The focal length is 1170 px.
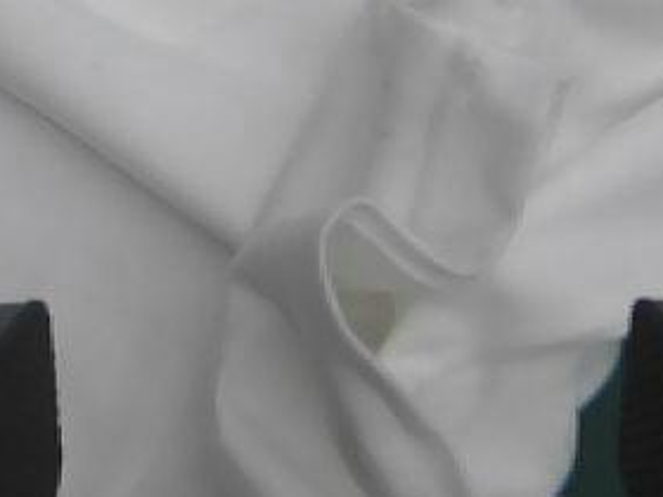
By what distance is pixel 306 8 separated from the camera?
0.852 feet

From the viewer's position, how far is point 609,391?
25.4 centimetres

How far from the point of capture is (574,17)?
25.3cm

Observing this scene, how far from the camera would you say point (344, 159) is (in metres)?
0.26

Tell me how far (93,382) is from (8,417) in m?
0.16

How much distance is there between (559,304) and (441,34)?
6.3 cm

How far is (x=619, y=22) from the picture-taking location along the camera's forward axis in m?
0.25

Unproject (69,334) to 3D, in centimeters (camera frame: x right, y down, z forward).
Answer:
(-6.0, 1.9, 27.2)

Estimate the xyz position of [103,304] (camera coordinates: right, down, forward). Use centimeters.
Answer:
(-5.2, 1.2, 27.0)

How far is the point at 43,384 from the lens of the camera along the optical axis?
4.70 inches

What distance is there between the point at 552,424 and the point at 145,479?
89mm

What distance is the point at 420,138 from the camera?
25.8 cm

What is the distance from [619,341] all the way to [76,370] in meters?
0.12

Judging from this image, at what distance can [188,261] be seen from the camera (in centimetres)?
26.7

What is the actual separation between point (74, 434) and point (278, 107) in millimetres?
86

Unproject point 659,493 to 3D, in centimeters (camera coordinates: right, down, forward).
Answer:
(3.0, 2.2, 11.4)

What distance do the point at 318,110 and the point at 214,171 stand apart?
2.7 centimetres

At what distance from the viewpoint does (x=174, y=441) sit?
10.45 inches
